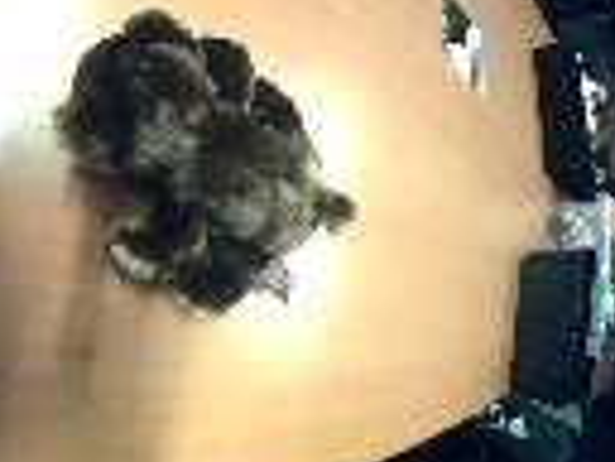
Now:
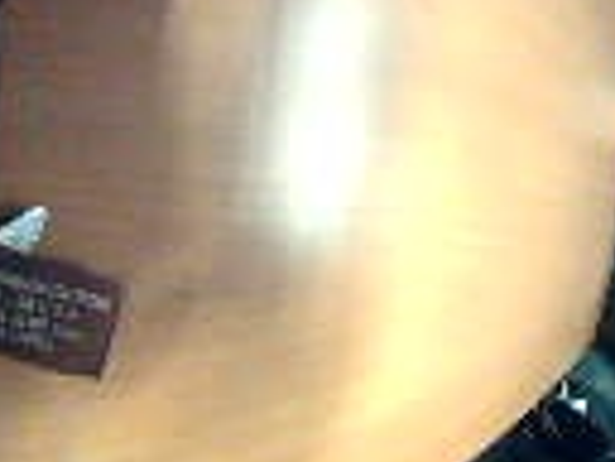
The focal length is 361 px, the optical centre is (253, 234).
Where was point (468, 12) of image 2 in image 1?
[389, 193]
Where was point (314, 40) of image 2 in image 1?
hidden
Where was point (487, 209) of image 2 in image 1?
[398, 277]
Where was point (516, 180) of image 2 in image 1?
[413, 265]
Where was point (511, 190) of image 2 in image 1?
[411, 269]
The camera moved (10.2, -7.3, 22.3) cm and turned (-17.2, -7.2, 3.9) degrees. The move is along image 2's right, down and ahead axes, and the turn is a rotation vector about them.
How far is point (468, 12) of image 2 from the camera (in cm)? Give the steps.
Match in image 1: (389, 193)
Lens distortion: too large to triangulate
Estimated depth: about 14.1 cm
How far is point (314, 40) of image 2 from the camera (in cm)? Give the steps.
Match in image 1: hidden, so can't triangulate
Estimated depth: about 11.1 cm
